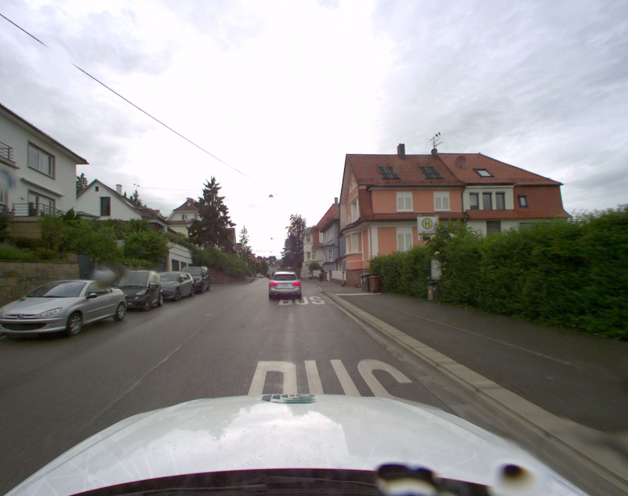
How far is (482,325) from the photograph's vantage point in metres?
7.72

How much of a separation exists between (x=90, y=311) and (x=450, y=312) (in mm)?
10173

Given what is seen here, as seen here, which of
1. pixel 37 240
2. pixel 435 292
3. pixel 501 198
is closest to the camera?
pixel 435 292

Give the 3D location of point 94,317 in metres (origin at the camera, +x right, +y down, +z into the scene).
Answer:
(-6.10, 1.90, 8.38)

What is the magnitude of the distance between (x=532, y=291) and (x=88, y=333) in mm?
10801

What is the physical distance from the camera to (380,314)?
973 centimetres

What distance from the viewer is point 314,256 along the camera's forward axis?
6095cm

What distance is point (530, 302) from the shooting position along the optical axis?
8189mm

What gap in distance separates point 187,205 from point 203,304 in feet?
186

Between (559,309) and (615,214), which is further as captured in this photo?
(559,309)

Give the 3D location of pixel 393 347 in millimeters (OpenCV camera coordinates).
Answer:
(1520, 1911, 6365)

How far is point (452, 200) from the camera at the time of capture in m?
30.1

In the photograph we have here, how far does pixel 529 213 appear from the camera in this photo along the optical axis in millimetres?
30153

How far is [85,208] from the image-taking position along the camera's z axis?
33.4 meters

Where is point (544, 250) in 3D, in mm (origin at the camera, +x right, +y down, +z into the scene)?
(4944, 84, 7581)

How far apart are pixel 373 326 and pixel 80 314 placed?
7547 millimetres

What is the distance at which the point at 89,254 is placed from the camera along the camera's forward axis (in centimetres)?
1685

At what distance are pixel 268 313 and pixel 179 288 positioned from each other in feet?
25.2

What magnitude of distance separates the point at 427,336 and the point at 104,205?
124ft

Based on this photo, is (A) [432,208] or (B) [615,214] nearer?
(B) [615,214]

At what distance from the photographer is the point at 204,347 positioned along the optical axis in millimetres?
6275

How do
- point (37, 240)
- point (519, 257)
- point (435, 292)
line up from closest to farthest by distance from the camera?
point (519, 257)
point (435, 292)
point (37, 240)

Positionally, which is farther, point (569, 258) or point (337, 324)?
point (337, 324)
